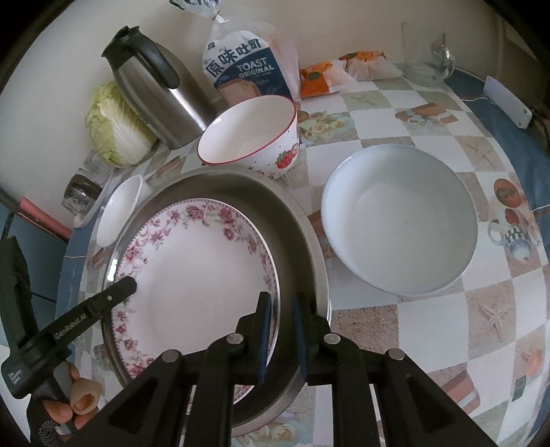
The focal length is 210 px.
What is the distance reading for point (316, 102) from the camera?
268mm

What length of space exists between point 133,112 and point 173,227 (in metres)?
0.333

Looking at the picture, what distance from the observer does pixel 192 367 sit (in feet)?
0.211

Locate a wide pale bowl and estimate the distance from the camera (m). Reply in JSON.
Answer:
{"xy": [400, 220], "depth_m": 0.147}

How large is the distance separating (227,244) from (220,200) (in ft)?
0.127

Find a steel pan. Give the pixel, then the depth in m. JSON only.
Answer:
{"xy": [296, 234], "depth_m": 0.137}

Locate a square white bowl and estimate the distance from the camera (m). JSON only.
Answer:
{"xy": [120, 210], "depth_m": 0.272}

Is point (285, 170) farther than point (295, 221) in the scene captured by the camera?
Yes

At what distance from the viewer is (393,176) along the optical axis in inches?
5.82

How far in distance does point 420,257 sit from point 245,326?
0.125 meters

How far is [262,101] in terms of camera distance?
211 millimetres

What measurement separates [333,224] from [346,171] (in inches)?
1.74

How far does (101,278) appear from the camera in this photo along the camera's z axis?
28.8 centimetres

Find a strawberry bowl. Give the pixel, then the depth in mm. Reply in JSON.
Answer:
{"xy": [251, 138], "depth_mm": 257}

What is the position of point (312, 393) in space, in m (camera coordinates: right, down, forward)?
(0.027, 0.121, 0.136)

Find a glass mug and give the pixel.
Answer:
[430, 58]

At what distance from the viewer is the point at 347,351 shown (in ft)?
0.220

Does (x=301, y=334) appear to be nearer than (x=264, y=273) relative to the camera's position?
Yes

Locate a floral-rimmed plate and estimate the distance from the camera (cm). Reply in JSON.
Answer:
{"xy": [199, 282], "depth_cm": 17.3}

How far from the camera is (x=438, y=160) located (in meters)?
0.118

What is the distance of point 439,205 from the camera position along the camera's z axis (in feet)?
0.420

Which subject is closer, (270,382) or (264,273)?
(270,382)

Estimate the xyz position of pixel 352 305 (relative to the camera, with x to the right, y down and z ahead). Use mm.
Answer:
(59, 50, 156)
